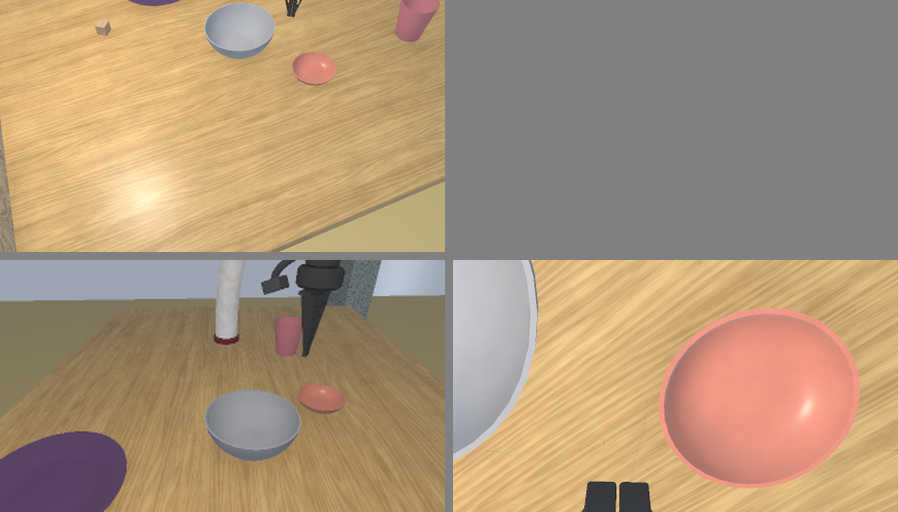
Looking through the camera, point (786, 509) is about 12.5 inches away.
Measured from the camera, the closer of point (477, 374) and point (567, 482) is point (477, 374).
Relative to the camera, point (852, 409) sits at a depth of 10.3 inches.
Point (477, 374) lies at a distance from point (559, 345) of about 2.0 inches.
